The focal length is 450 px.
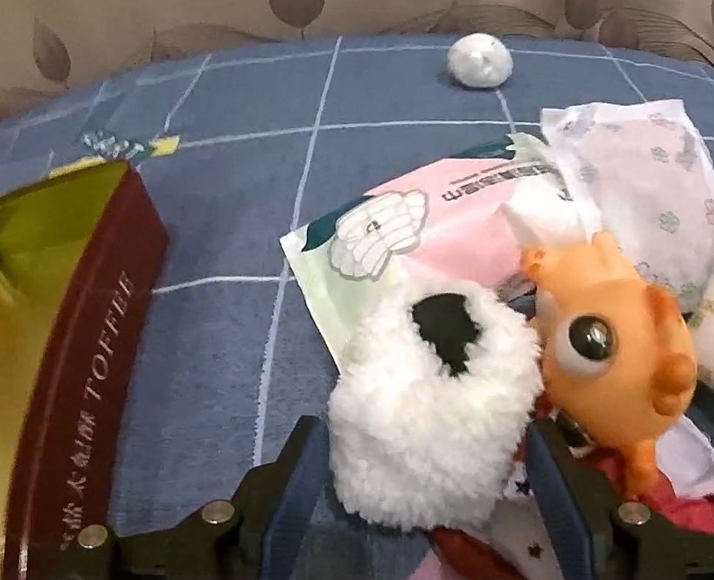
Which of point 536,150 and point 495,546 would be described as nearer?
point 495,546

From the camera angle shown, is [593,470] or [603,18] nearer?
[593,470]

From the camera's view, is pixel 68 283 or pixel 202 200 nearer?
pixel 68 283

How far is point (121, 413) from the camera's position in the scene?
162 mm

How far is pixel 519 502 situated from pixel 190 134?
0.299 metres

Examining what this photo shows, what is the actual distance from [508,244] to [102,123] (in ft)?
1.178

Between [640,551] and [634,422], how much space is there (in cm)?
4.4

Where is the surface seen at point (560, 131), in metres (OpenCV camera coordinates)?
(0.082, -0.066, 0.161)

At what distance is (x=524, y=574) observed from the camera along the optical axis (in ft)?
0.305

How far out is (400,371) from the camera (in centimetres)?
10.8

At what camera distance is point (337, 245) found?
184 mm

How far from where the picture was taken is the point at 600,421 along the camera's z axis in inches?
3.82

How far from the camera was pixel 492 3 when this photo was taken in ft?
1.104

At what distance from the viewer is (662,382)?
0.079 meters

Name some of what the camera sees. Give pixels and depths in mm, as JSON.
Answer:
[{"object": "small white ball", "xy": [480, 62], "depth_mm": 271}, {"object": "open toffee tin", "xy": [91, 371], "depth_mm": 148}, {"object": "orange goggle-eyed toy", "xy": [607, 356], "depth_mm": 93}]

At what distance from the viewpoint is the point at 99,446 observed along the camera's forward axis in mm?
142

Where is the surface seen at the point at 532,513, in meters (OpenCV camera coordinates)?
(0.046, 0.062, 0.104)

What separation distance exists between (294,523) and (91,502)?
9.9 cm
